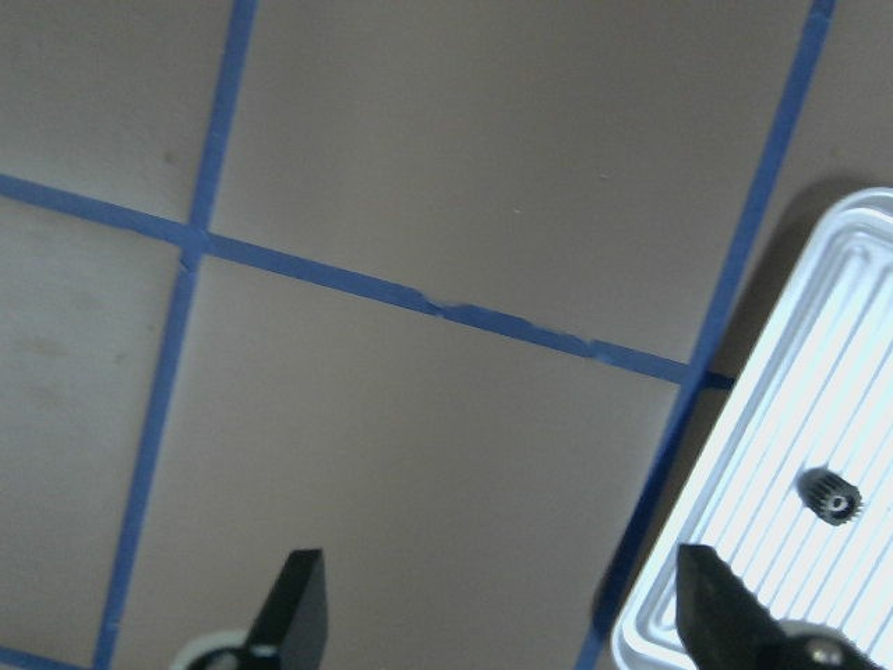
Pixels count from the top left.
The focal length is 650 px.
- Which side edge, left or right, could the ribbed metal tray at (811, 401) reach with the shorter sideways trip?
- Right.
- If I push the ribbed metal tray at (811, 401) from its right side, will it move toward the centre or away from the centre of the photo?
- Toward the centre.
